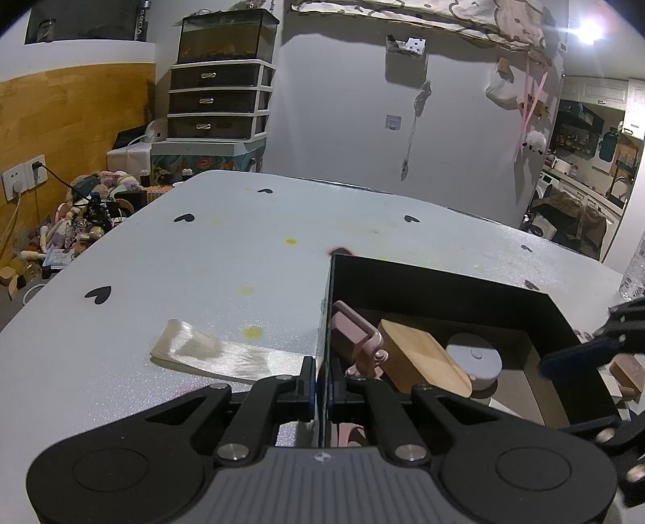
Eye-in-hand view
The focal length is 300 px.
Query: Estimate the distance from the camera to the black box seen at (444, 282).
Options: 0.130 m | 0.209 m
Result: 0.209 m
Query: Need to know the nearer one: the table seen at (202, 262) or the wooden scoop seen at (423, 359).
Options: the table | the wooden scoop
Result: the wooden scoop
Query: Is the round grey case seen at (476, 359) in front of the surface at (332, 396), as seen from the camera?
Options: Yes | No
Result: No
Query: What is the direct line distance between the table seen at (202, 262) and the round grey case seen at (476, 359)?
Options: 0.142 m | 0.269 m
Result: 0.269 m
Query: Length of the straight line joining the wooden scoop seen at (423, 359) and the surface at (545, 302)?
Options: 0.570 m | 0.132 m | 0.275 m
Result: 0.132 m
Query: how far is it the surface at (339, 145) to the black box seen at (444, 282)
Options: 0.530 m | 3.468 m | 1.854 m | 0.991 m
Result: 0.991 m
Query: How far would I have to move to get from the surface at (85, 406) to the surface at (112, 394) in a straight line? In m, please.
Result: 0.023 m.
